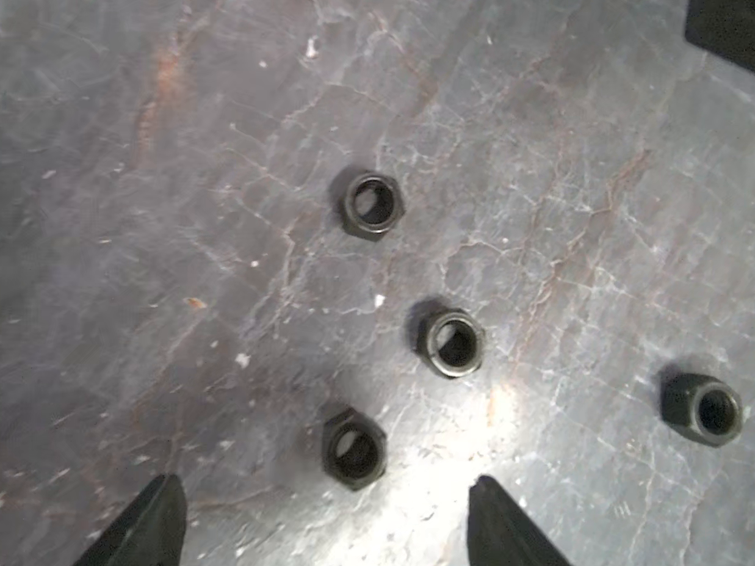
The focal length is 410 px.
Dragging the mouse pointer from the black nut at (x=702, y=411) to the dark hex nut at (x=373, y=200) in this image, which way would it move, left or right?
left

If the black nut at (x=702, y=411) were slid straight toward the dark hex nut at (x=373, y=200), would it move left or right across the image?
left

